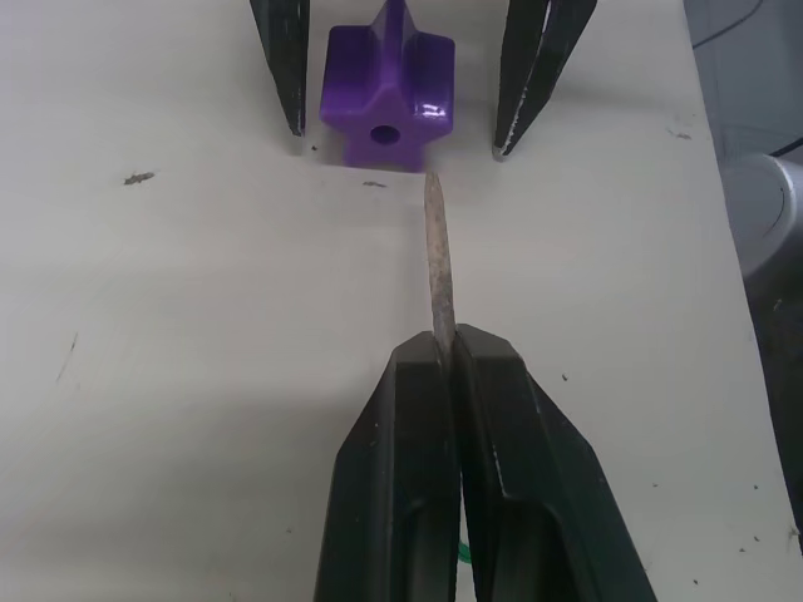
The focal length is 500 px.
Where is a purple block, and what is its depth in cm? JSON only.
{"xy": [389, 78], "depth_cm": 10.9}
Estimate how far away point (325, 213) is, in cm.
12.8
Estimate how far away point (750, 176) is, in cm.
30.2
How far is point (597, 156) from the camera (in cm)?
14.3
